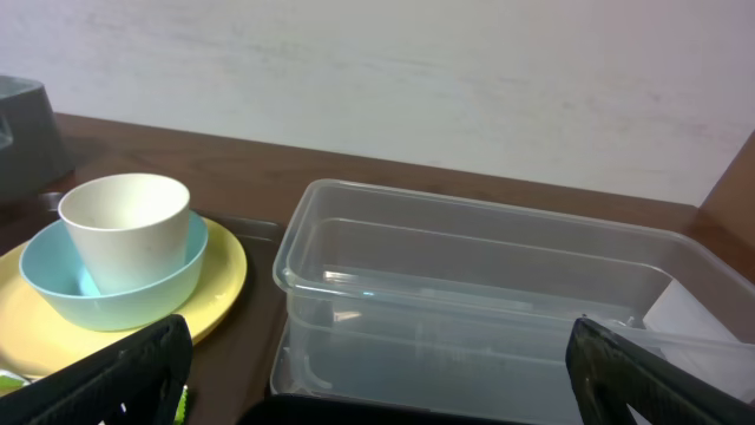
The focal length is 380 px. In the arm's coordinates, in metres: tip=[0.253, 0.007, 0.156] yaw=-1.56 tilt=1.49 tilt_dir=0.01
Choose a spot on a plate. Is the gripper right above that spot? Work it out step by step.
Plate: pixel (45, 342)
Where the gripper would land: below the image
Offset right in the image ~ -0.207 m
Offset up in the image ~ 0.109 m
Image right, in the arm's axes = (cos(yaw), sin(yaw)) = (cos(-1.56), sin(-1.56)) = (0.011, -1.000)
Image up, in the arm's axes = (-sin(yaw), cos(yaw)) = (1.000, 0.011)
Move = offset right * image right + offset up * image up = -0.207 * (0.011, -1.000) + 0.109 * (1.000, 0.011) = (0.107, 0.208) m
Target = tip + move = (0.253, 0.007) + (0.107, 0.208) = (0.360, 0.215) m
Distance to move = sqrt(0.107**2 + 0.208**2) = 0.234 m
Lined up (within 0.02 m)? 0.234 >= 0.02, so no
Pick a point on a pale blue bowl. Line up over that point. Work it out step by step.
Pale blue bowl: pixel (53, 270)
Where the gripper would land: below the image
Offset right in the image ~ -0.217 m
Offset up in the image ~ 0.144 m
Image right, in the arm's axes = (cos(yaw), sin(yaw)) = (cos(-1.56), sin(-1.56)) = (0.011, -1.000)
Image up, in the arm's axes = (-sin(yaw), cos(yaw)) = (1.000, 0.011)
Move = offset right * image right + offset up * image up = -0.217 * (0.011, -1.000) + 0.144 * (1.000, 0.011) = (0.142, 0.219) m
Target = tip + move = (0.253, 0.007) + (0.142, 0.219) = (0.395, 0.226) m
Distance to move = sqrt(0.142**2 + 0.219**2) = 0.261 m
Lined up before moving (within 0.02 m)? 0.261 >= 0.02, so no
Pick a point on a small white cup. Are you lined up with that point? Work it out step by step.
Small white cup: pixel (124, 211)
Where the gripper would land: below the image
Offset right in the image ~ -0.178 m
Offset up in the image ~ 0.176 m
Image right, in the arm's axes = (cos(yaw), sin(yaw)) = (cos(-1.56), sin(-1.56)) = (0.011, -1.000)
Image up, in the arm's axes = (-sin(yaw), cos(yaw)) = (1.000, 0.011)
Move = offset right * image right + offset up * image up = -0.178 * (0.011, -1.000) + 0.176 * (1.000, 0.011) = (0.174, 0.180) m
Target = tip + move = (0.253, 0.007) + (0.174, 0.180) = (0.427, 0.187) m
Distance to move = sqrt(0.174**2 + 0.180**2) = 0.250 m
Lined up (within 0.02 m)? 0.250 >= 0.02, so no
